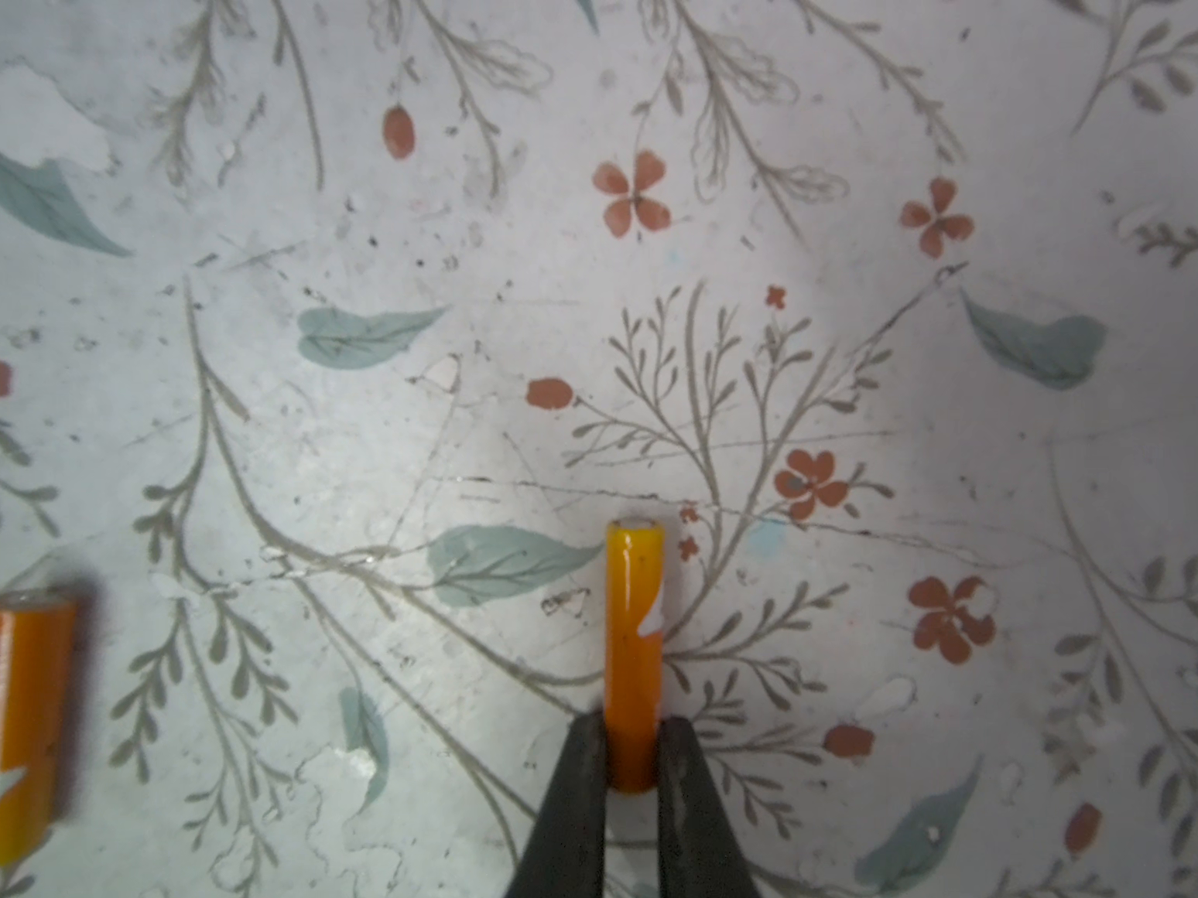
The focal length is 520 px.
the battery longest dimension (centimeters) ... 4.5
depth to the battery (centimeters) ... 8.8
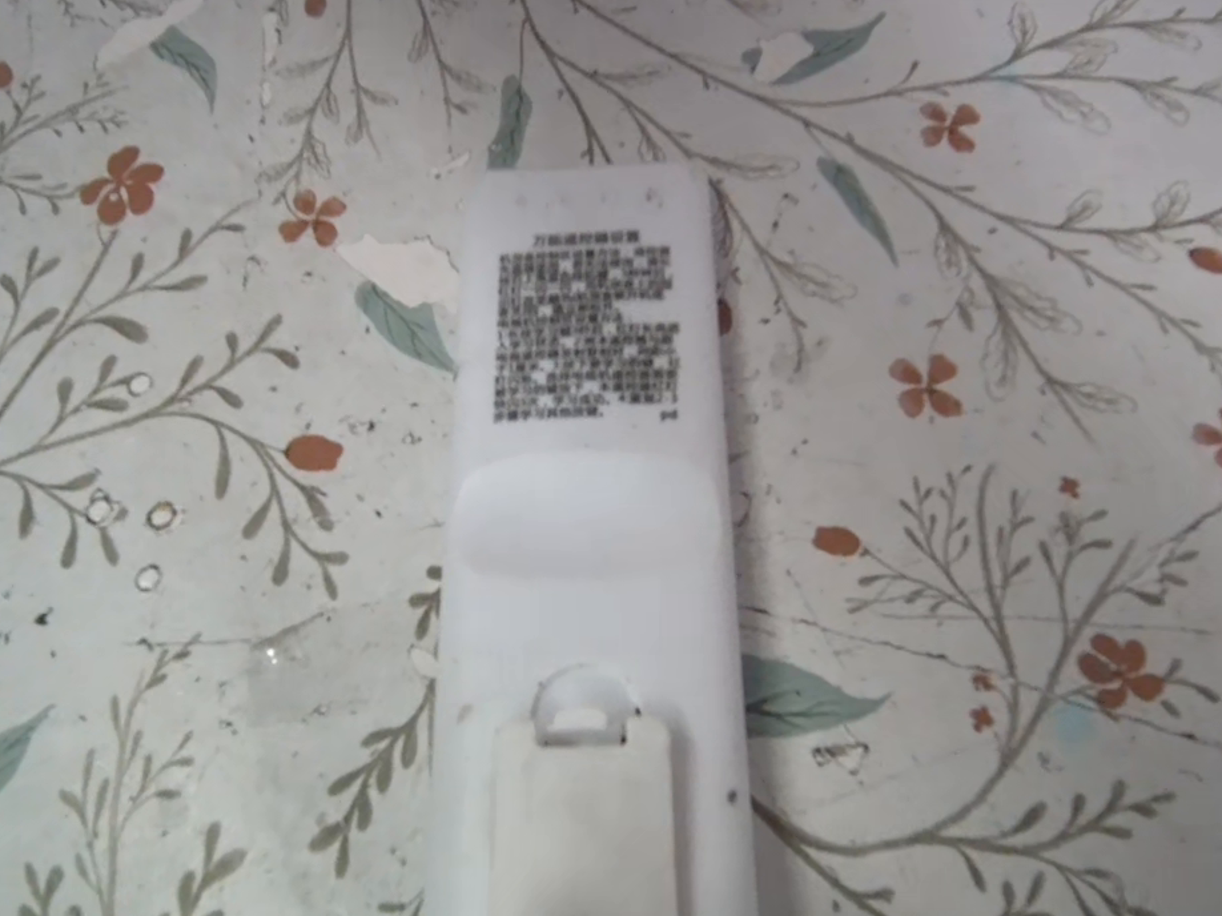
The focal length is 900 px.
depth to the battery cover (centimeters) ... 12.0
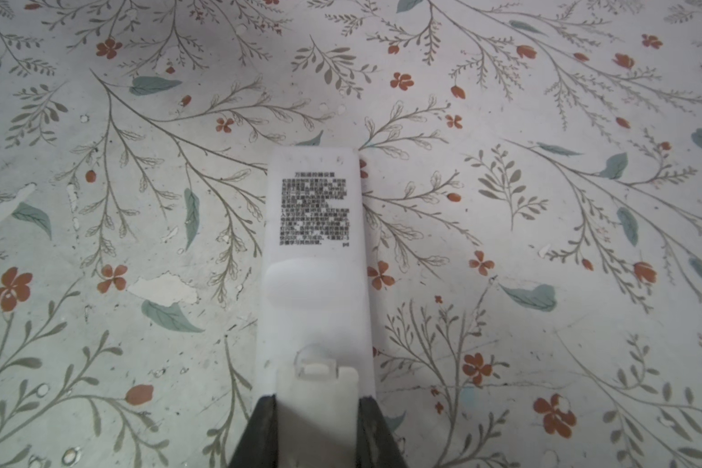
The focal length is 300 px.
depth to the floral table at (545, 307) (centimeters) ... 15.2
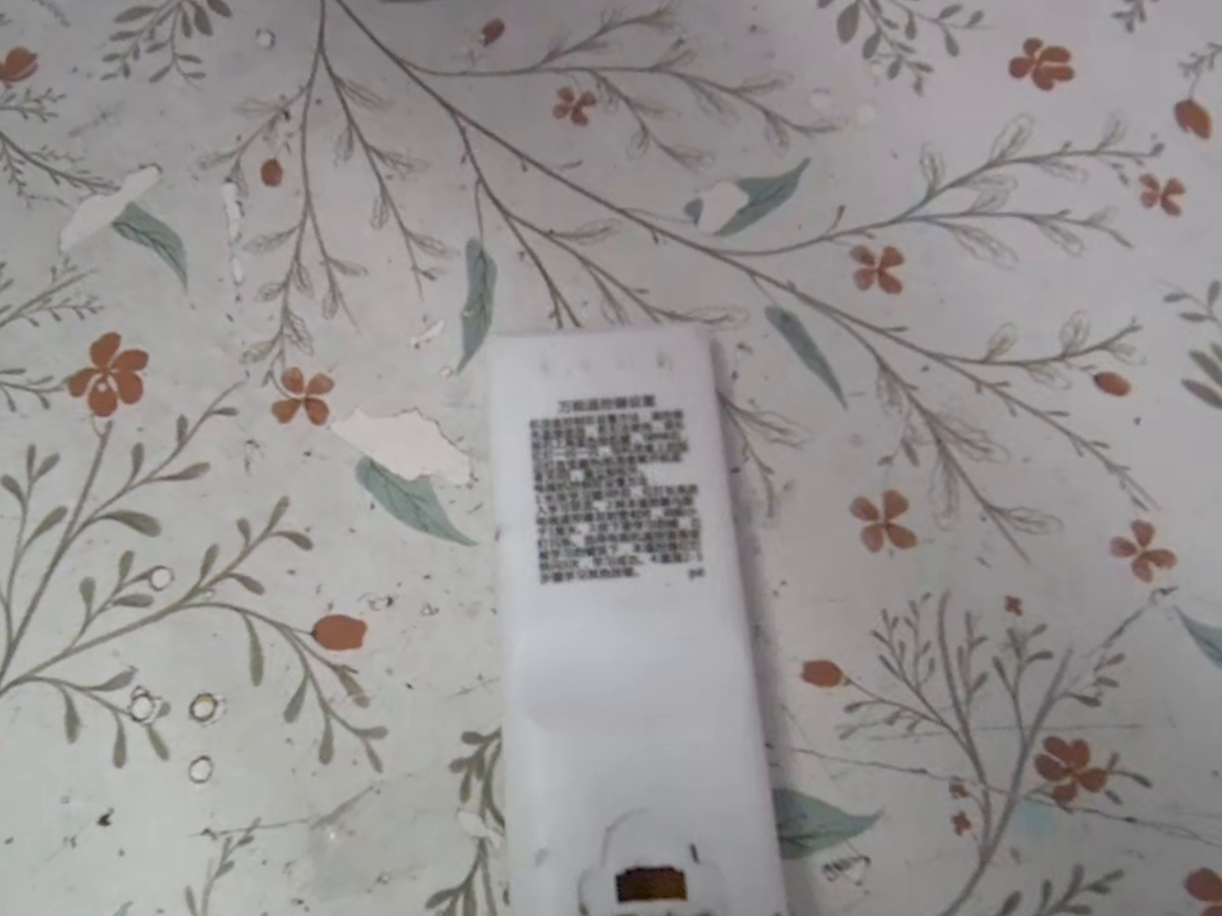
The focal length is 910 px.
depth to the floral tabletop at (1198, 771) (centimeters) ... 18.0
